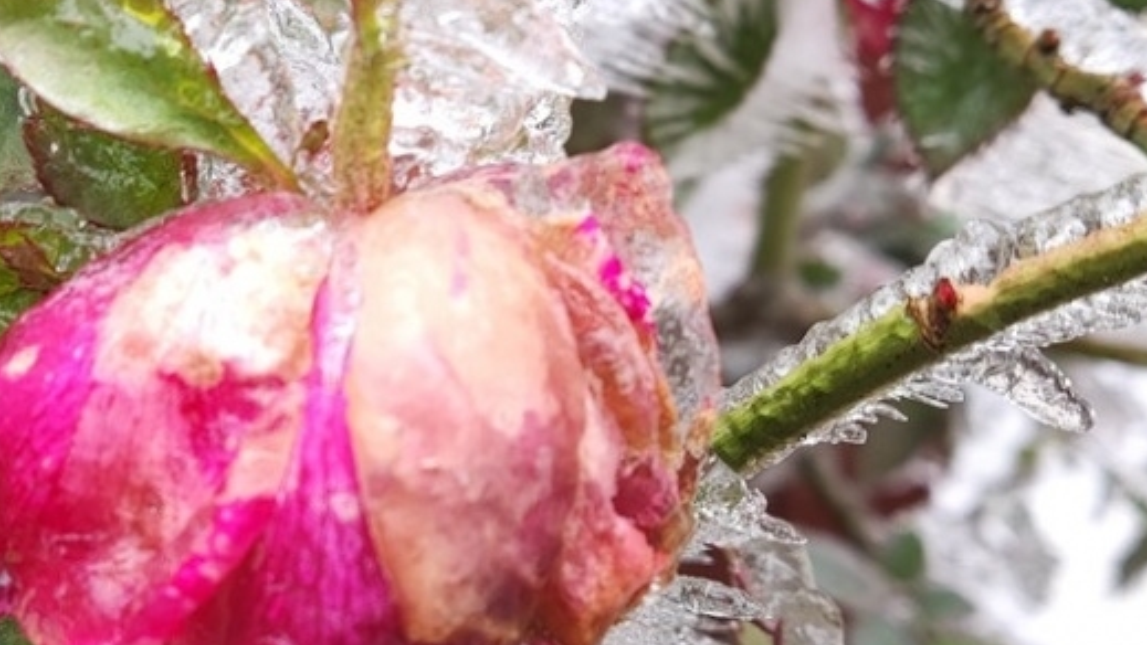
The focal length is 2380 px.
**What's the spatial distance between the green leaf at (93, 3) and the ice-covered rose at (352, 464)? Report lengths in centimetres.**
4.3

